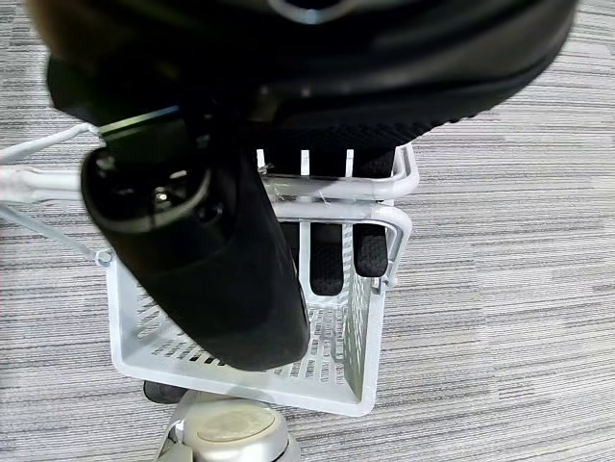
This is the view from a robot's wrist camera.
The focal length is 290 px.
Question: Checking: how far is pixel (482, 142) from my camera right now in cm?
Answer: 72.6

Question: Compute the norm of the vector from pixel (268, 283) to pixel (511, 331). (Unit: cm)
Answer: 75.0

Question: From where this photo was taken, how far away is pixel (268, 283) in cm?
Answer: 6.9

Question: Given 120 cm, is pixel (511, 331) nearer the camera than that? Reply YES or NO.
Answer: YES.

